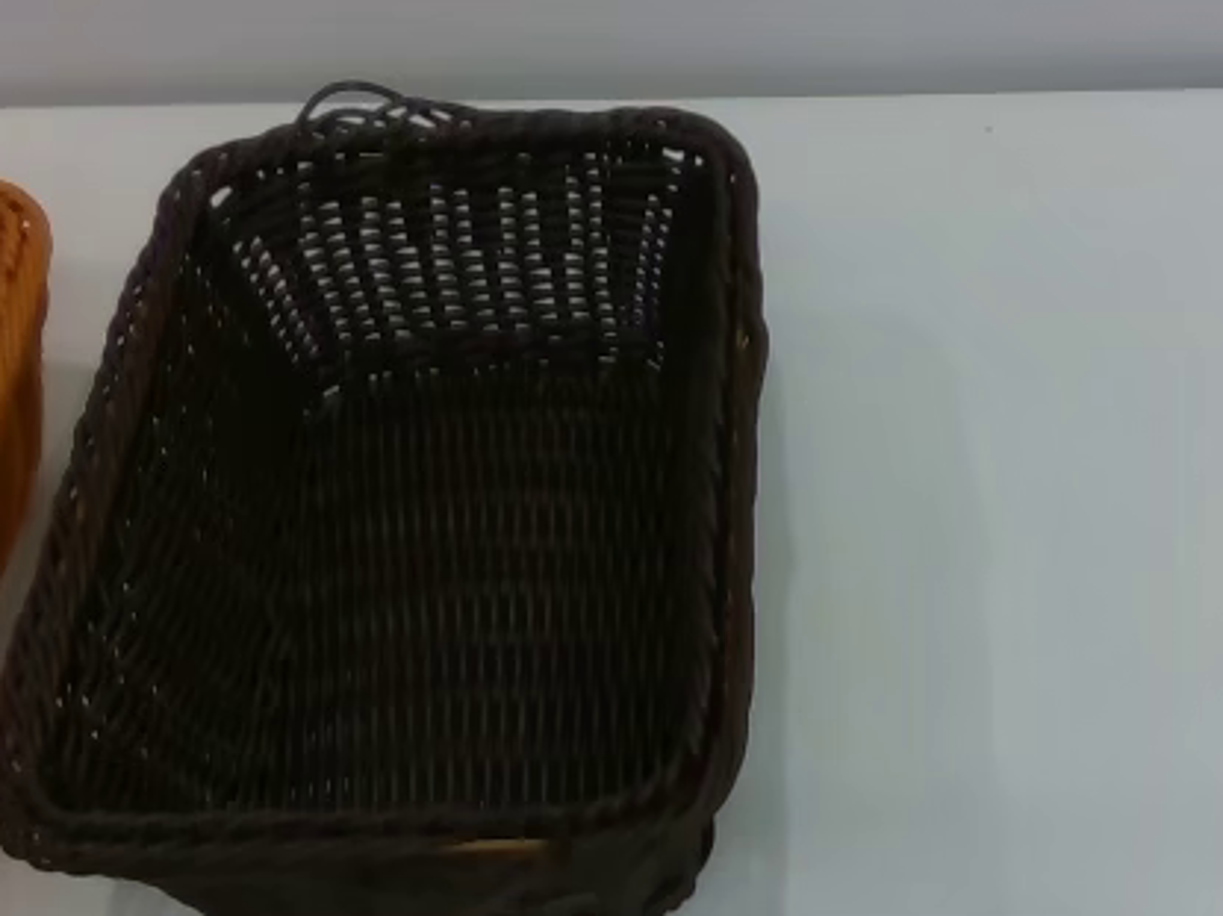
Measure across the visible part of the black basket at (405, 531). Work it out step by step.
Real size ≈ 19.5 cm
Edge pixels: (57, 498), (756, 552)
Size in the image = √((756 - 57)² + (552 - 498)²) = 701 px
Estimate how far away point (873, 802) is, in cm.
54.3
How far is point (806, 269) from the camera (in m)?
0.671
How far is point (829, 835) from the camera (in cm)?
53.7
